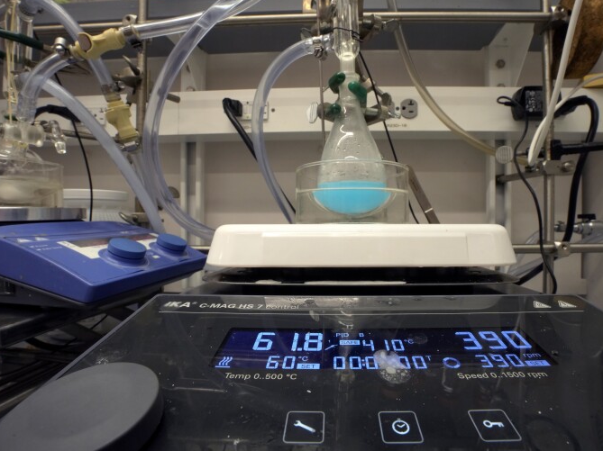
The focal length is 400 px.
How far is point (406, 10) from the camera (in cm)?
60.8
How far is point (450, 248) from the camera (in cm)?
34.8
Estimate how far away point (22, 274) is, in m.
0.354
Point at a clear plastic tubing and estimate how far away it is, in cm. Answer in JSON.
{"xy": [259, 112], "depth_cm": 56.1}
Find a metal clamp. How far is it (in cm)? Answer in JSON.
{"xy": [541, 171], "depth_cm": 55.1}
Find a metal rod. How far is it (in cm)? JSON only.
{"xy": [310, 20], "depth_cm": 59.9}
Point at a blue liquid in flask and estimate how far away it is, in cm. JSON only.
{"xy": [351, 196], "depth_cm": 40.6}
